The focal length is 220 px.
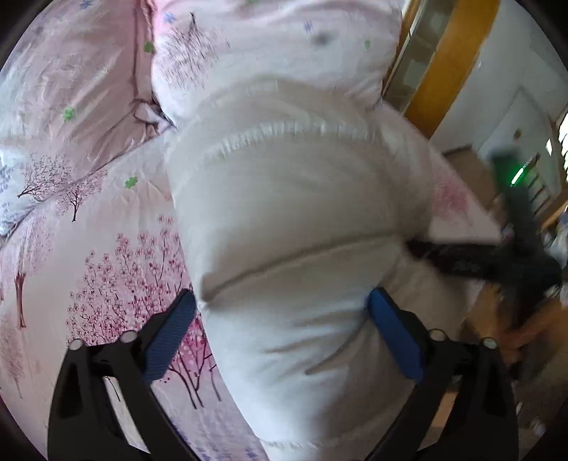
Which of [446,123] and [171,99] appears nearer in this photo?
[171,99]

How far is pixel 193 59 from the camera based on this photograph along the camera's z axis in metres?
0.256

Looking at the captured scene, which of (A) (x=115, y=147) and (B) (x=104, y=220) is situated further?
(A) (x=115, y=147)

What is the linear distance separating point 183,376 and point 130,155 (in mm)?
362

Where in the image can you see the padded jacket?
(294, 220)

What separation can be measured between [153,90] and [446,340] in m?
0.487

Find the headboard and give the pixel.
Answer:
(440, 67)

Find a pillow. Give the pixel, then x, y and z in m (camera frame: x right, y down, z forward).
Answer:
[277, 46], at (-0.008, -0.314, 0.267)

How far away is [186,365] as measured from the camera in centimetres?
17.8

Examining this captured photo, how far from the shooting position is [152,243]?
23.8 cm

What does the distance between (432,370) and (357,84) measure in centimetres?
51.6

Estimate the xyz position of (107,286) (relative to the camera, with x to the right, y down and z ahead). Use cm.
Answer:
(-21.4, 6.6, 19.8)

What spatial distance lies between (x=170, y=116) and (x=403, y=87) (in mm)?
1607

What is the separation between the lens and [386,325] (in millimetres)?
89

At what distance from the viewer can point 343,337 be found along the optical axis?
0.097m

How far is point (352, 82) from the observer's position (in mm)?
373

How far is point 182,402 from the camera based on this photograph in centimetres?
15.4

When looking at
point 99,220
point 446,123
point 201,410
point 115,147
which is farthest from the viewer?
point 446,123

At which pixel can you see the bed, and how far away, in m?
(106, 227), 0.235 m

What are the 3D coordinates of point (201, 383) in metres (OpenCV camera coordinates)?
(-0.082, 0.152, 0.171)

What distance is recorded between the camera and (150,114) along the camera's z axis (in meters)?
0.307
